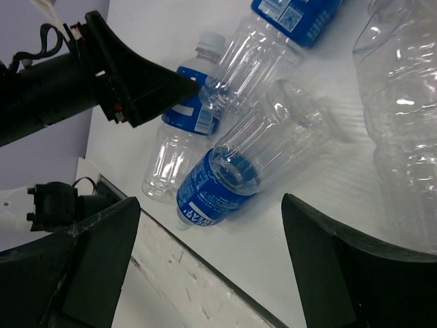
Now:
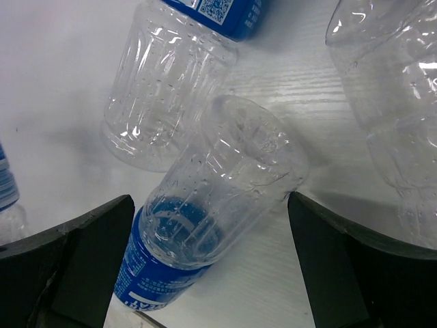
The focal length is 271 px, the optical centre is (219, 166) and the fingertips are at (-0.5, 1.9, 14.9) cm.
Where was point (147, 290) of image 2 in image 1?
[202, 202]
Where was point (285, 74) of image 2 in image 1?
[330, 76]
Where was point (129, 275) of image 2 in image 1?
[194, 188]
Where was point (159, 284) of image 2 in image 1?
[212, 198]
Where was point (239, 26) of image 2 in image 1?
[302, 35]
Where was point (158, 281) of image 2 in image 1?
[212, 195]
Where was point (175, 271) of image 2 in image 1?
[225, 190]
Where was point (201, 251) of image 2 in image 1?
[248, 179]
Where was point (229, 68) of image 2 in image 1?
[293, 66]
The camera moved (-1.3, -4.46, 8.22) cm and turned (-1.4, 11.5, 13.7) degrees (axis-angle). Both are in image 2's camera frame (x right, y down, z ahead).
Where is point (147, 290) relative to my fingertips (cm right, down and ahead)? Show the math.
Same point in image 1: (202, 202)
Lens distortion: small
Without the rotation = (202, 202) rotated by (1.4, -11.5, -13.7) degrees = (155, 206)
Disparity in y = 206 - 290 = -84 px
Pixels from centre = 206 - 166 = 40 px
Depth = (focal length · move down - pixels from centre · move ahead) / disparity = (271 · (-4.46) - 40 · 8.22) / (-84) = (-1208.66 - 328.8) / (-84) = -1537.46 / (-84) = 18.3 cm
Right of the camera ≈ -5.0 cm
Down from the camera ≈ 8.5 cm
From the fingertips = (right, down, depth) - fingertips = (-5.0, 8.5, 18.3) - (-0.5, 1.9, 14.9) = (-4.5, 6.6, 3.4) cm
Is that point where the fingertips would close? no
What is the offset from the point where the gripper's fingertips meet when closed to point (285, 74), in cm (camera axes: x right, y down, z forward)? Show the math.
Same point in image 1: (330, 76)
Lens distortion: small
Without the rotation = (330, 76) rotated by (1.4, -11.5, -13.7) degrees = (248, 57)
Disparity in x = 248 - 285 = -37 px
Pixels from centre = 248 - 219 = 29 px
Depth = (focal length · move right - pixels from centre · move ahead) / disparity = (271 · (-1.3) - 29 · 8.22) / (-37) = (-352.3 - 238.38) / (-37) = -590.68 / (-37) = 16.0 cm
Right of the camera = (x - centre x) · depth / focal length = (285 - 219) · 16.0 / 271 = 3.9 cm
Down from the camera = (y - centre y) · depth / focal length = (74 - 166) · 16.0 / 271 = -5.4 cm
From the fingertips = (right, down, depth) - fingertips = (3.9, -5.4, 16.0) - (-0.5, 1.9, 14.9) = (4.4, -7.3, 1.1) cm
Is that point where the fingertips would close? no
